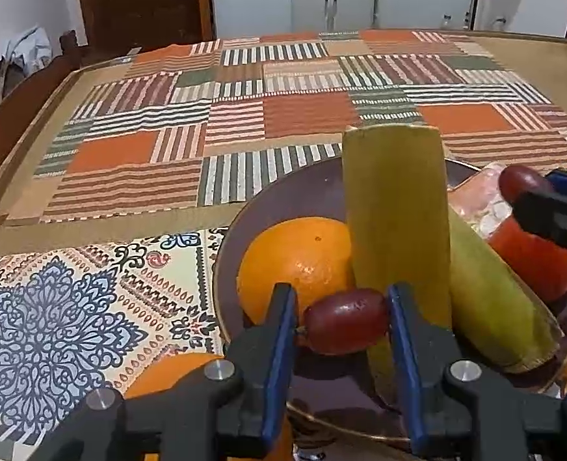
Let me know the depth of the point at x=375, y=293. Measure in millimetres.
I'd estimate 118 mm.

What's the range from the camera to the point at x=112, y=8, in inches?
The point at x=112, y=8 sits about 86.1 in away.

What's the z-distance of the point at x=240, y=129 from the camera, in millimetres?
Somewhere near 728 mm.

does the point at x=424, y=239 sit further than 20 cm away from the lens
no

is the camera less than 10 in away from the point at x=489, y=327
yes

